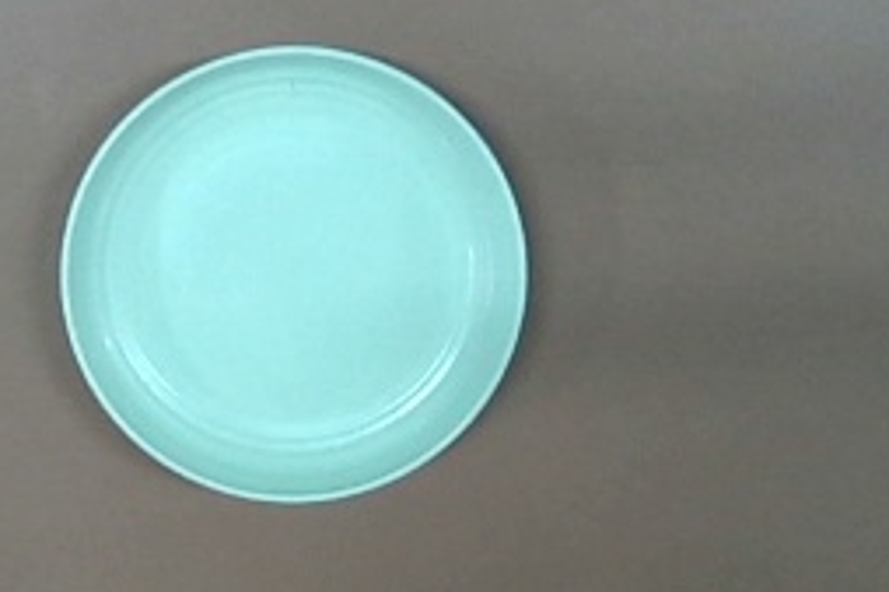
1. What does the pale mint-green plate measure across?
(A) 13.7in
(B) 42.3in
(C) 7.8in
(D) 24.1in
C
2. At what distance from the camera does the pale mint-green plate appear?
(A) 11.5in
(B) 48.4in
(C) 23.6in
(D) 5.6in
C
